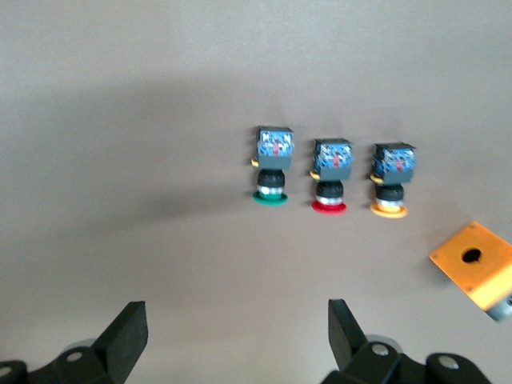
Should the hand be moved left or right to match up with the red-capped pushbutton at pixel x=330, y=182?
right
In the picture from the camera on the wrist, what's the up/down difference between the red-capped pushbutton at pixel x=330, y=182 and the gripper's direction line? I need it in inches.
up by 2.0 in
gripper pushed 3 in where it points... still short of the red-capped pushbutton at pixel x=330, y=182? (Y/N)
Y
